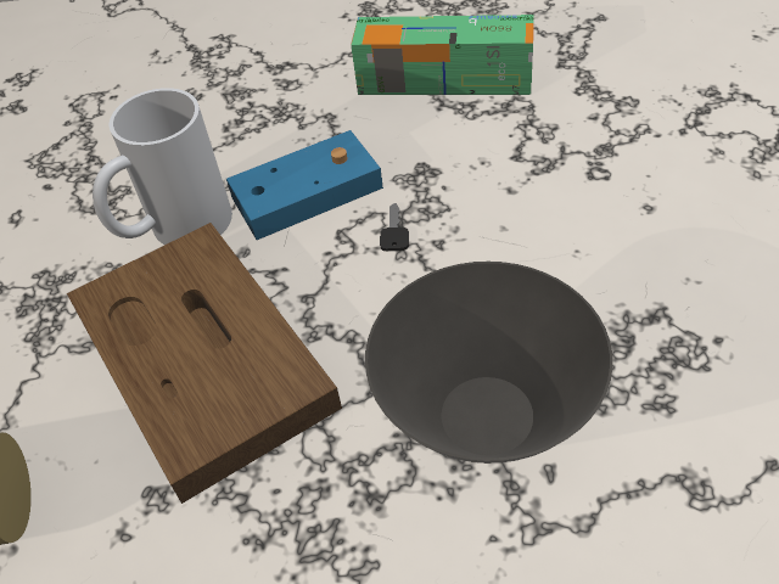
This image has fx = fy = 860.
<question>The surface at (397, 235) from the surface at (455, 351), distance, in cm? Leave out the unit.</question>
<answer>13.9</answer>
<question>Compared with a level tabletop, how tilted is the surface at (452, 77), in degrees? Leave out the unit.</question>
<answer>90</answer>
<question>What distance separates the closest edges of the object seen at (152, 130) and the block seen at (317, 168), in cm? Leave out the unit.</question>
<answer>0.4</answer>
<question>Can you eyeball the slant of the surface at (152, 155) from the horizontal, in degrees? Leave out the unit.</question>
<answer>90</answer>
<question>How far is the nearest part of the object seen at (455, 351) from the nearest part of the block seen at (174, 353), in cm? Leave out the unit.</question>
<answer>4.6</answer>
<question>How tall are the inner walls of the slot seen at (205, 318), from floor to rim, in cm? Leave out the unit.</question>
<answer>2.1</answer>
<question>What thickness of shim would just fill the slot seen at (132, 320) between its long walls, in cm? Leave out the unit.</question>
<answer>2.5</answer>
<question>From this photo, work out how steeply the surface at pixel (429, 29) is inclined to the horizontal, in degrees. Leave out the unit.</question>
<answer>0</answer>
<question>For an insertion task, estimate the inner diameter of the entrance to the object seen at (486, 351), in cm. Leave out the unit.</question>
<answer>13.8</answer>
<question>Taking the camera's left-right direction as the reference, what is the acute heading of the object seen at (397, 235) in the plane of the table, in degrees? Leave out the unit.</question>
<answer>89</answer>
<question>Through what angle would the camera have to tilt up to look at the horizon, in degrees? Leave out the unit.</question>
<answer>49</answer>
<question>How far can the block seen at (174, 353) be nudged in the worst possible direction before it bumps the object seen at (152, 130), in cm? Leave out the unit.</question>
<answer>0.6</answer>
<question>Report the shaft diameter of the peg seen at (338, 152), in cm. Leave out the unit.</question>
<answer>1.3</answer>
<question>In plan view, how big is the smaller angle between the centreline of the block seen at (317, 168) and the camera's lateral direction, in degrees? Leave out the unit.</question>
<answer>27</answer>
